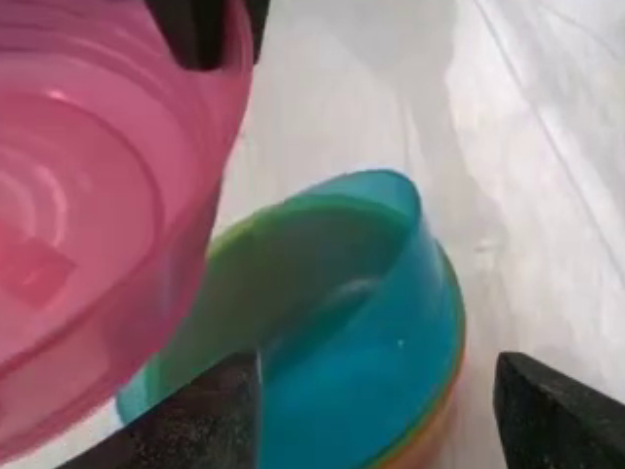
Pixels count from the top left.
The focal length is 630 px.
viewer distance to the surface at x=357, y=230: 24.3 centimeters
depth at the surface at x=263, y=154: 36.5 centimeters
the surface at x=376, y=384 distance from lens: 17.6 centimeters
depth to the surface at x=476, y=88: 33.9 centimeters
farthest of the surface at x=390, y=135 and the surface at x=368, y=238: The surface at x=390, y=135
camera depth of the surface at x=250, y=146: 37.3 centimeters
line length the surface at x=357, y=230 to the surface at x=368, y=238: 0.6 centimeters
